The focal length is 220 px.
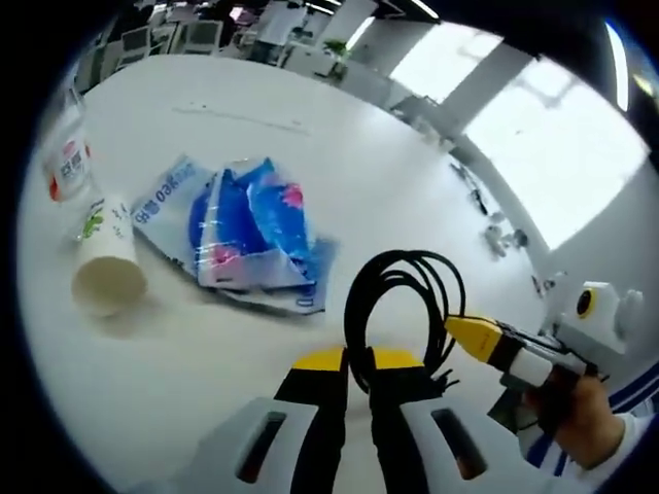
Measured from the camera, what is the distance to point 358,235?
0.974 ft

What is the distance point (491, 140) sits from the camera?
6.015 ft

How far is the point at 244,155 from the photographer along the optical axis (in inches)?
10.36

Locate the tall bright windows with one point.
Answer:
(536, 133)

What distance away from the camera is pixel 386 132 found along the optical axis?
678 mm

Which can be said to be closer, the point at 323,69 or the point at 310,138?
the point at 310,138

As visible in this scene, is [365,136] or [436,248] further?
[365,136]

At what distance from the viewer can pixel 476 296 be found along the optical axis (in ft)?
1.296

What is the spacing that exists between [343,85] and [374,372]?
198.1 centimetres

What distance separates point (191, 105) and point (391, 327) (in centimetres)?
50.8

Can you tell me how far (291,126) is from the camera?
1.226ft

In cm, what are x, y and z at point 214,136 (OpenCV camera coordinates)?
(-20.7, -17.9, 25.2)

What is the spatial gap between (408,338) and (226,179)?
0.276 m

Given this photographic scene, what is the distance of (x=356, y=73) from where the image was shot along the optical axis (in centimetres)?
138.4

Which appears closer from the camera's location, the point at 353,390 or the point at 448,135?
the point at 353,390

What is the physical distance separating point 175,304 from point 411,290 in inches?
10.95

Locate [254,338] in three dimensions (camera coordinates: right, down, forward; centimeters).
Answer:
(-7.9, 7.0, 15.9)

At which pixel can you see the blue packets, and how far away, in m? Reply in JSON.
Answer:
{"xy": [247, 232], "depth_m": 0.170}

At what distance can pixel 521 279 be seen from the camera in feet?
2.431
